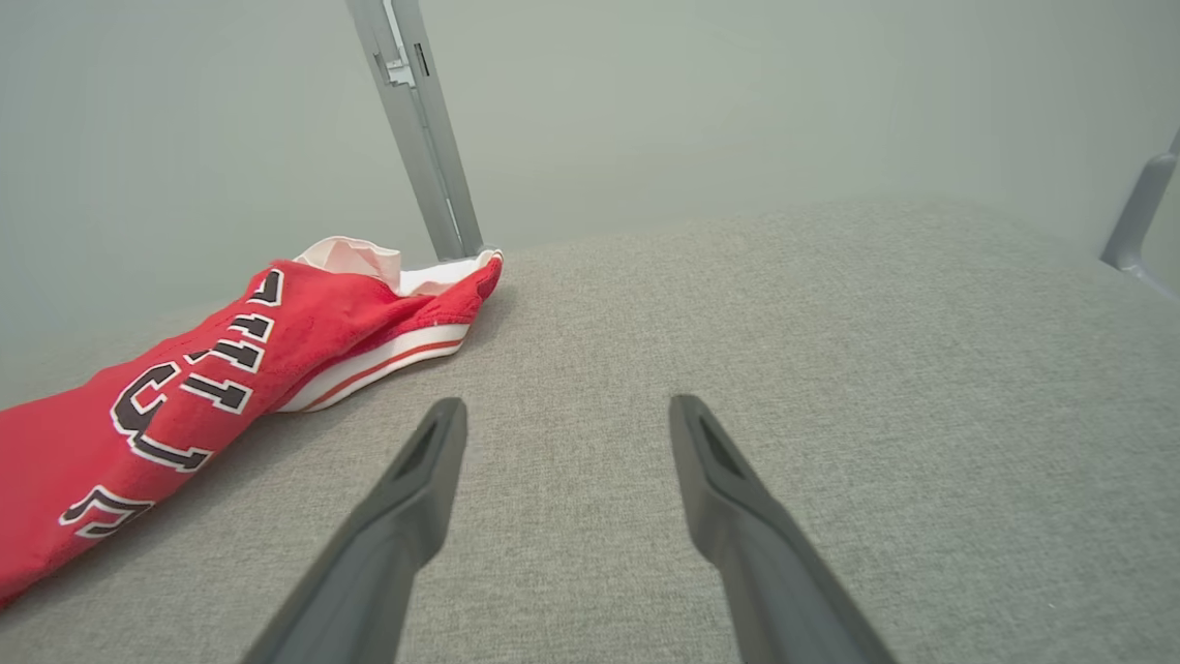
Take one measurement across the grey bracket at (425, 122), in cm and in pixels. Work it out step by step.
True span ≈ 6.9 cm
Edge pixels: (393, 133), (447, 115)
Span in pixels = √((447 - 393)² + (133 - 115)²) = 57 px
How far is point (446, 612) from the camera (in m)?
0.18
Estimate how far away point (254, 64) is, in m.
0.56
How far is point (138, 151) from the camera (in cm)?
61.4
